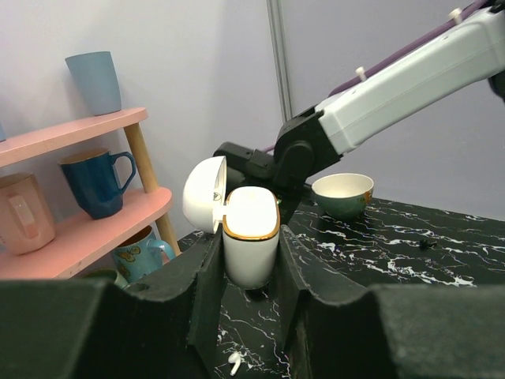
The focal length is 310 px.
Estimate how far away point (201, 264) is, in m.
0.092
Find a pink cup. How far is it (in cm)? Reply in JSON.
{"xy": [27, 221], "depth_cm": 43.7}
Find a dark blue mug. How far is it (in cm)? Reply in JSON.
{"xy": [88, 170], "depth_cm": 50.2}
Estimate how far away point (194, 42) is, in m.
0.752
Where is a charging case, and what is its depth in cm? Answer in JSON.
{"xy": [249, 216], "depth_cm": 12.3}
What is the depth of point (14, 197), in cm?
42.1
